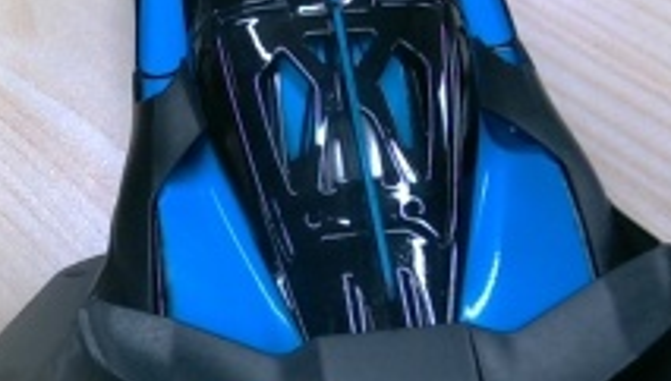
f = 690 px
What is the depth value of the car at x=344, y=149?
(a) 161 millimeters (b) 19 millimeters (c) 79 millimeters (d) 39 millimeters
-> (c) 79 millimeters
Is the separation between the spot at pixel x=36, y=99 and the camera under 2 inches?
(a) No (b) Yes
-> (a) No
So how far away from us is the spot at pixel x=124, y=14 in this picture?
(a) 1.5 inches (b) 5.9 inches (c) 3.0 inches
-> (b) 5.9 inches
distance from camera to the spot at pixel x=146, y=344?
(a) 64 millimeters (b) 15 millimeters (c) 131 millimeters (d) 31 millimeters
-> (a) 64 millimeters
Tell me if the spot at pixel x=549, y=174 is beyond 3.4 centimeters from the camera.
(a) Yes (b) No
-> (a) Yes
